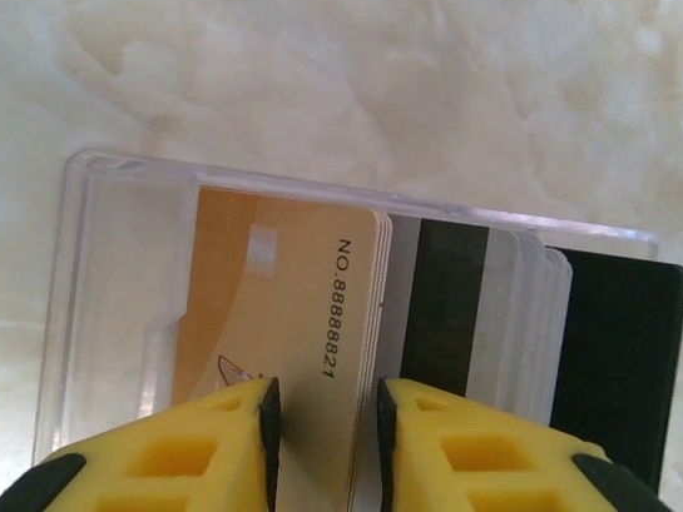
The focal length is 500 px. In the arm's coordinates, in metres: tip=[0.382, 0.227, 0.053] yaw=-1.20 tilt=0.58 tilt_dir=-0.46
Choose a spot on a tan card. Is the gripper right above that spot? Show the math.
Tan card: pixel (290, 277)
Where the gripper would land: (330, 403)
Error right in the image ≈ -0.006 m
Error up in the image ≈ 0.024 m
Image right, in the arm's axes = (cos(yaw), sin(yaw)) = (cos(-1.20), sin(-1.20)) = (0.362, -0.932)
Image up, in the arm's axes = (-sin(yaw), cos(yaw)) = (0.932, 0.362)
Move = error right * image right + error up * image up = -0.006 * (0.362, -0.932) + 0.024 * (0.932, 0.362) = (0.020, 0.014) m
Goal = tip + move = (0.382, 0.227) + (0.020, 0.014) = (0.402, 0.241) m
Distance to move = sqrt(0.020^2 + 0.014^2) = 0.024 m
Lined up (within 0.02 m)? 0.024 >= 0.02, so no
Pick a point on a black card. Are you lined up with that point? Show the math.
Black card: pixel (625, 312)
Where the gripper would land: (330, 403)
Error right in the image ≈ 0.060 m
Error up in the image ≈ 0.015 m
Image right, in the arm's axes = (cos(yaw), sin(yaw)) = (cos(-1.20), sin(-1.20)) = (0.362, -0.932)
Image up, in the arm's axes = (-sin(yaw), cos(yaw)) = (0.932, 0.362)
Move = error right * image right + error up * image up = 0.060 * (0.362, -0.932) + 0.015 * (0.932, 0.362) = (0.036, -0.050) m
Goal = tip + move = (0.382, 0.227) + (0.036, -0.050) = (0.418, 0.177) m
Distance to move = sqrt(0.036^2 + (-0.050)^2) = 0.062 m
Lined up (within 0.02 m)? 0.062 >= 0.02, so no
